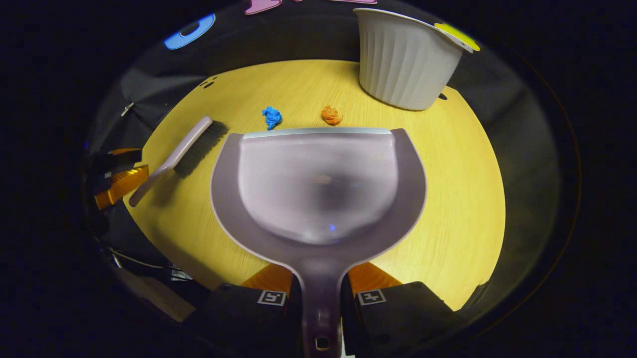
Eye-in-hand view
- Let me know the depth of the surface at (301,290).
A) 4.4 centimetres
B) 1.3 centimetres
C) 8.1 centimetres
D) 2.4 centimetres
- C
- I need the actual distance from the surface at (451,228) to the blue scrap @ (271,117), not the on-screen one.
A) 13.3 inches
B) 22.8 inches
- A
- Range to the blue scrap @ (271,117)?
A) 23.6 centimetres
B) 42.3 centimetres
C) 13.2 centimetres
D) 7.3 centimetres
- A
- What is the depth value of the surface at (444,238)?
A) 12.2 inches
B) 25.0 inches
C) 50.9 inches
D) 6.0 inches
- D
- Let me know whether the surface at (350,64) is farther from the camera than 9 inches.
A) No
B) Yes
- B
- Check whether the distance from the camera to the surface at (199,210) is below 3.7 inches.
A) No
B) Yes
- A
